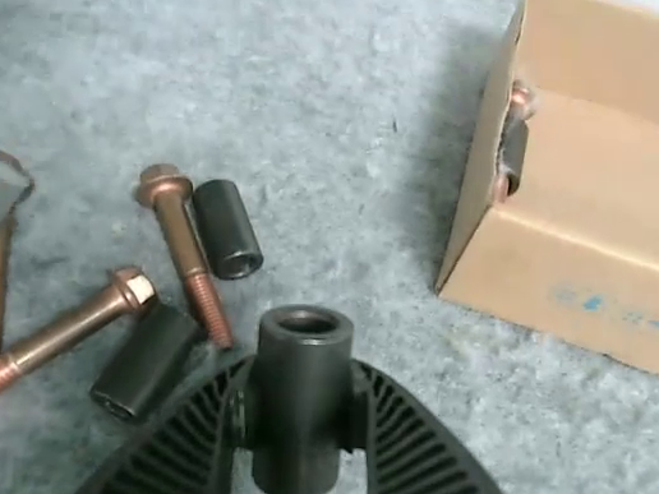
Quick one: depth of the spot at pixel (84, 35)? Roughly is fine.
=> 274mm
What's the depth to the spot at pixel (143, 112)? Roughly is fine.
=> 251mm
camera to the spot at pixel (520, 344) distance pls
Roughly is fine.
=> 214mm
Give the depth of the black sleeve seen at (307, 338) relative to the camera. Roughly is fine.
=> 113mm
